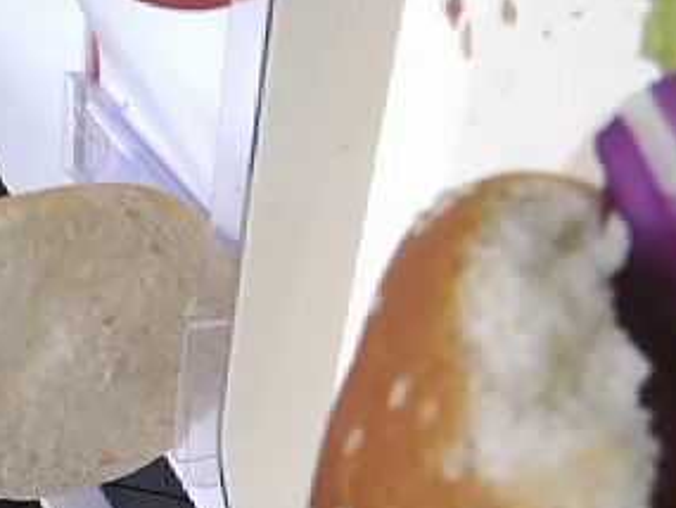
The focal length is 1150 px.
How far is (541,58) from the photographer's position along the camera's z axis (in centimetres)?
19.4

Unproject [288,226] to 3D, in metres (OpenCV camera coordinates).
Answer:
(-0.011, -0.006, 0.245)

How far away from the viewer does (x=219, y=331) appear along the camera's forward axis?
0.268m

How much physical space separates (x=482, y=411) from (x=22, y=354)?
8.26 inches

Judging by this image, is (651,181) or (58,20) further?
(58,20)

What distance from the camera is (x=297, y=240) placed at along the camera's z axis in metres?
0.247

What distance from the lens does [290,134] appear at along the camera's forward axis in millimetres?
235

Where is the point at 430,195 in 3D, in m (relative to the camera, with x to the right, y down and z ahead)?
(0.018, -0.011, 0.226)

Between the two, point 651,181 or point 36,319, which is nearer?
point 651,181

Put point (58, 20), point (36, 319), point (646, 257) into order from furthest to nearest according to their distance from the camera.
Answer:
point (58, 20) > point (36, 319) > point (646, 257)

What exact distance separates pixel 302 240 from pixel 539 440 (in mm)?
166

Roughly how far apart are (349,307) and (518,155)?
0.070m

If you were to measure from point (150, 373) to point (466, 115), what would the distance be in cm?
12.2

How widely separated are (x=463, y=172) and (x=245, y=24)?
0.053 meters

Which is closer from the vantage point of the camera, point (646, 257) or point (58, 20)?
point (646, 257)

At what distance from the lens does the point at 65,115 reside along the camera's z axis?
0.413 m

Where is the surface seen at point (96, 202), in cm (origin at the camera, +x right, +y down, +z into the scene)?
(-5.7, -1.2, 27.0)

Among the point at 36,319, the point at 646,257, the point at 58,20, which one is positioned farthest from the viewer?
the point at 58,20

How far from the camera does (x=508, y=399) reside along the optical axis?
8.6 centimetres

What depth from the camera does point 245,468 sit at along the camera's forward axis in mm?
266

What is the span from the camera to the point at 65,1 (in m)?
0.424

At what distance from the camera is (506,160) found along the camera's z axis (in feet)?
0.671

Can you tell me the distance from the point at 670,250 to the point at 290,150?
5.64 inches
